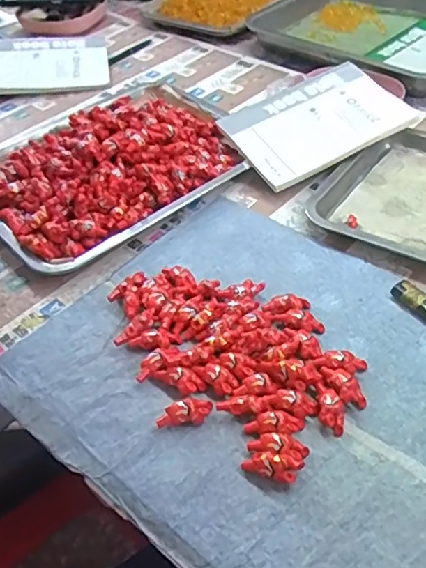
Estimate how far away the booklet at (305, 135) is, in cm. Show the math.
Edge pixels: (217, 125), (418, 114)
Real span ≈ 24.2 cm
Span in pixels = √((418 − 217)² + (125 − 114)²) = 201 px
Focal length ≈ 550 px
Depth = focal length × real span ÷ span in pixels = 550 × 24.2 ÷ 201 = 66.2 cm
